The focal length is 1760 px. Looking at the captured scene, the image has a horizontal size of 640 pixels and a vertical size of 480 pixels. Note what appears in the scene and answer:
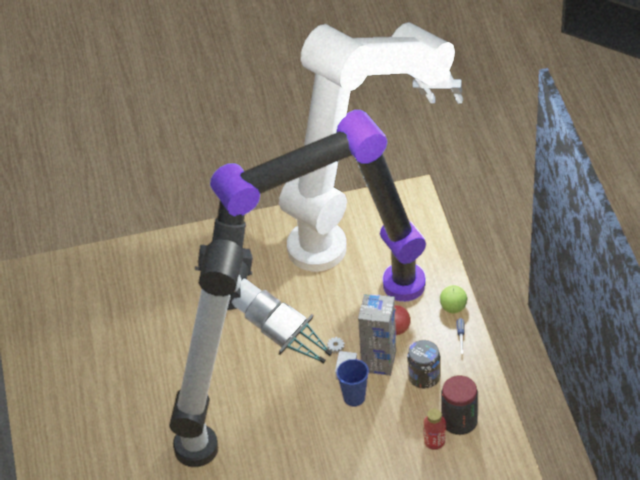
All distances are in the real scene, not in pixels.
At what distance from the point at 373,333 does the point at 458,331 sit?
25.6 cm

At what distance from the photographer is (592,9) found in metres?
5.697

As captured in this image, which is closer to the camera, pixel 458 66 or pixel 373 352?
pixel 373 352

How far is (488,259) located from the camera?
16.480ft

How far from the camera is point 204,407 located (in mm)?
3766

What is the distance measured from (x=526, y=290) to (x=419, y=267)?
2.805 ft

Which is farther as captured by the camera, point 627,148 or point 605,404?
point 627,148

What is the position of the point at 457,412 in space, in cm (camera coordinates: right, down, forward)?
(29.8, 37.4, 380.6)

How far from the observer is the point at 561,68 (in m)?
5.534

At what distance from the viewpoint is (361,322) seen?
3869 millimetres

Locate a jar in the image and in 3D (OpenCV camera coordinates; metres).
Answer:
(424, 364), at (0.232, 0.276, 3.896)

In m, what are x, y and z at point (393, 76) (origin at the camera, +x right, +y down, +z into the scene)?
(0.233, -0.517, 5.553)

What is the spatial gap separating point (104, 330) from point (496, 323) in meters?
1.238

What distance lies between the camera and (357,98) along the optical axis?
18.030 feet

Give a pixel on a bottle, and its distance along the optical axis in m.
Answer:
(434, 430), 3.800 m

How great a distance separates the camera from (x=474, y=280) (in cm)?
497.4

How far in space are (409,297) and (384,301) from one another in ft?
0.802

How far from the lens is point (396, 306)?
4051mm

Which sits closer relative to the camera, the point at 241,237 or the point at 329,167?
the point at 241,237
